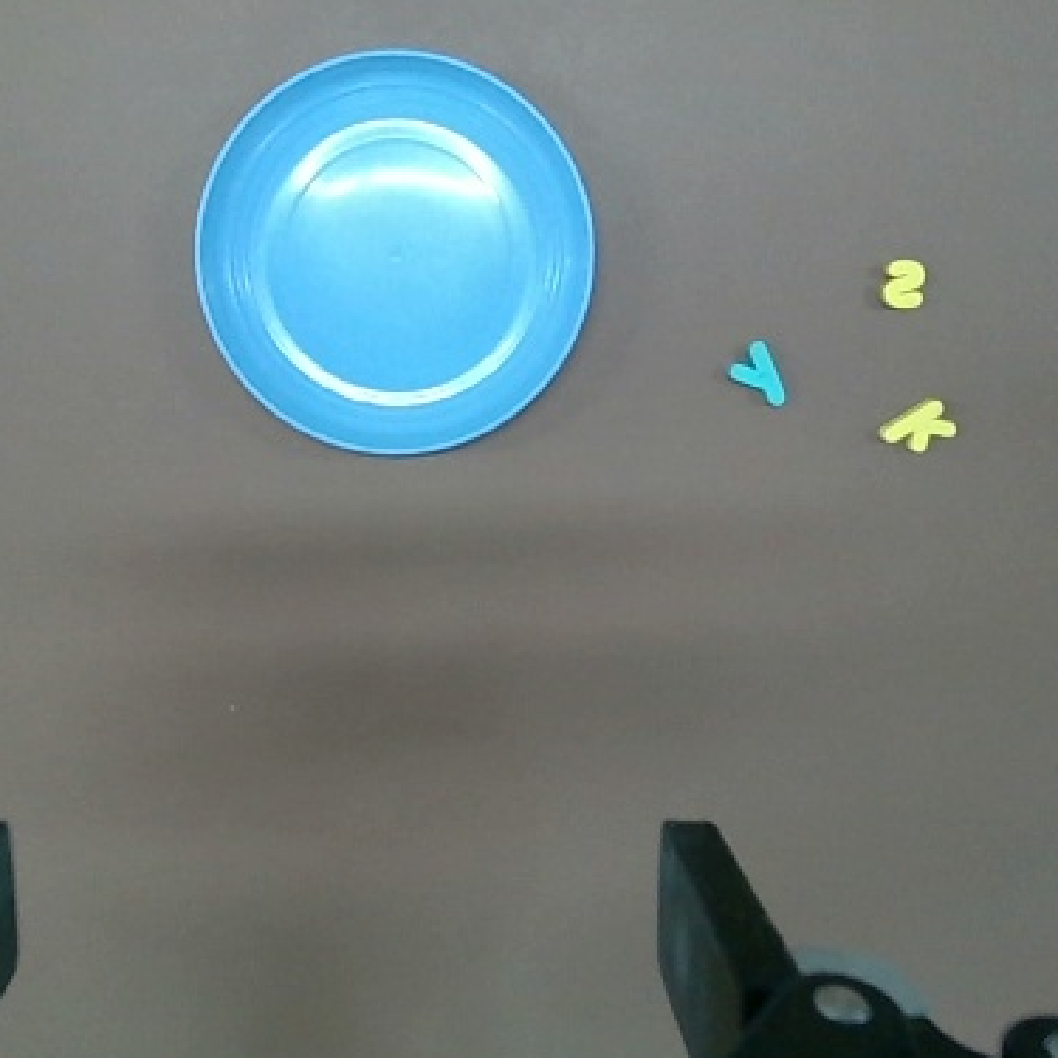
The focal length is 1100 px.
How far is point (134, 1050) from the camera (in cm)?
62.8
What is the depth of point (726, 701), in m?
0.589
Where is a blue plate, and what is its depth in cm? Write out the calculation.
Location: (396, 229)
Endpoints: (394, 52), (394, 452)
Apparent span = 452 − 52 = 400 px
True span ≈ 19.7 cm
Depth = focal length × true span / apparent span = 1100 × 19.7 / 400 = 54.2 cm
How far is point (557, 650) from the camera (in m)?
0.588
